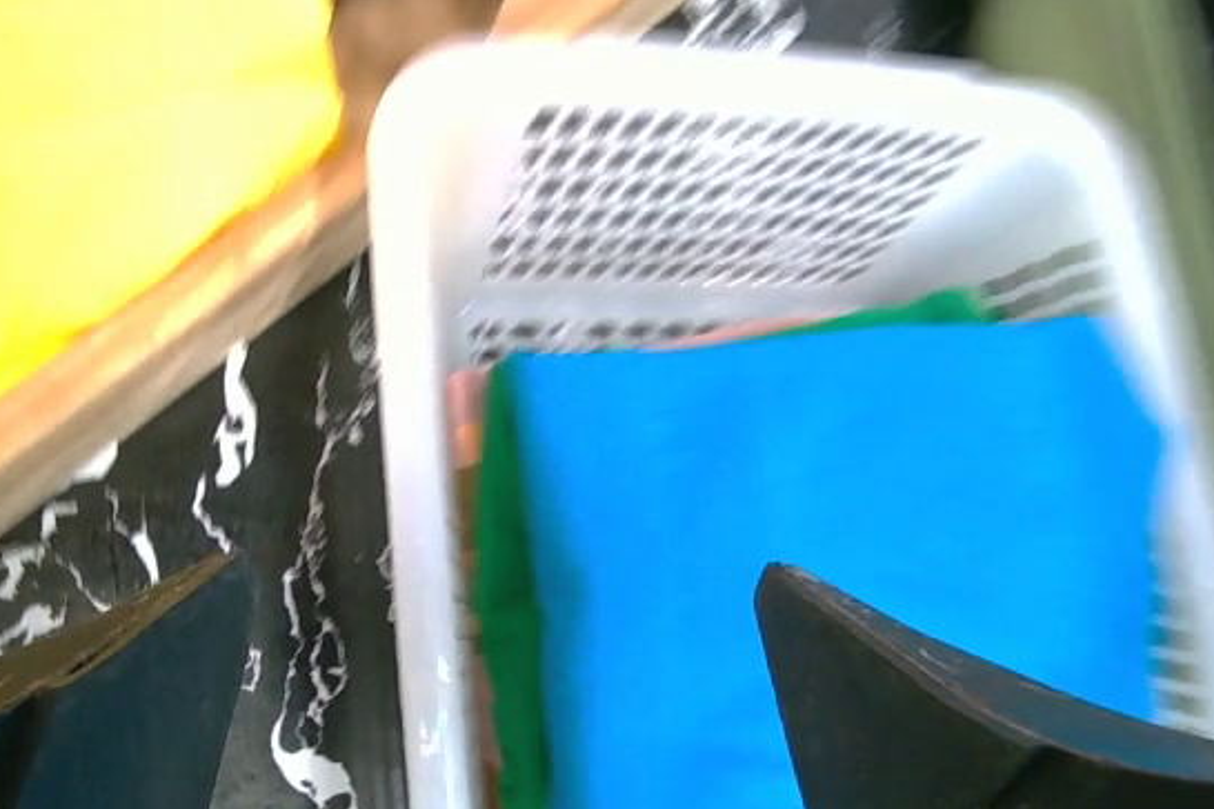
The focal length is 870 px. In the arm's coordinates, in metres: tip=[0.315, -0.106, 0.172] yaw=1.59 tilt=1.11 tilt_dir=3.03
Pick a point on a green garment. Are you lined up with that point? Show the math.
Green garment: at (505, 592)
Spot straight below the gripper: (445, 604)
Gap right in the picture ≈ 0.026 m
Gap up in the picture ≈ 0.007 m
Picture right, in the arm's axes = (cos(yaw), sin(yaw)) = (cos(1.59), sin(1.59)) = (-0.019, 1.000)
Picture up, in the arm's axes = (-sin(yaw), cos(yaw)) = (-1.000, -0.019)
Move = gap right × picture right + gap up × picture up = 0.026 × (-0.019, 1.000) + 0.007 × (-1.000, -0.019) = (-0.007, 0.026) m
New position = tip + move = (0.315, -0.106) + (-0.007, 0.026) = (0.308, -0.080) m
Length of the move = √((-0.007)² + 0.026²) = 0.027 m
Lined up (within 0.02 m)? 0.027 ≥ 0.02, so no
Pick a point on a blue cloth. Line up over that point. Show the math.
Blue cloth: at (954, 472)
Spot straight below the gripper: (445, 604)
Gap right in the picture ≈ 0.158 m
Gap up in the picture ≈ 0.045 m
Picture right, in the arm's axes = (cos(yaw), sin(yaw)) = (cos(1.59), sin(1.59)) = (-0.019, 1.000)
Picture up, in the arm's axes = (-sin(yaw), cos(yaw)) = (-1.000, -0.019)
Move = gap right × picture right + gap up × picture up = 0.158 × (-0.019, 1.000) + 0.045 × (-1.000, -0.019) = (-0.048, 0.157) m
New position = tip + move = (0.315, -0.106) + (-0.048, 0.157) = (0.267, 0.051) m
Length of the move = √((-0.048)² + 0.157²) = 0.164 m
Lined up before moving (within 0.02 m)? 0.164 ≥ 0.02, so no
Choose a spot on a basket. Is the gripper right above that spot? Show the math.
Basket: at (590, 194)
Spot straight below the gripper: (445, 604)
Gap right in the picture ≈ 0.056 m
Gap up in the picture ≈ 0.148 m
Picture right, in the arm's axes = (cos(yaw), sin(yaw)) = (cos(1.59), sin(1.59)) = (-0.019, 1.000)
Picture up, in the arm's axes = (-sin(yaw), cos(yaw)) = (-1.000, -0.019)
Move = gap right × picture right + gap up × picture up = 0.056 × (-0.019, 1.000) + 0.148 × (-1.000, -0.019) = (-0.149, 0.053) m
New position = tip + move = (0.315, -0.106) + (-0.149, 0.053) = (0.166, -0.053) m
Length of the move = √((-0.149)² + 0.053²) = 0.158 m
Lined up (within 0.02 m)? 0.158 ≥ 0.02, so no
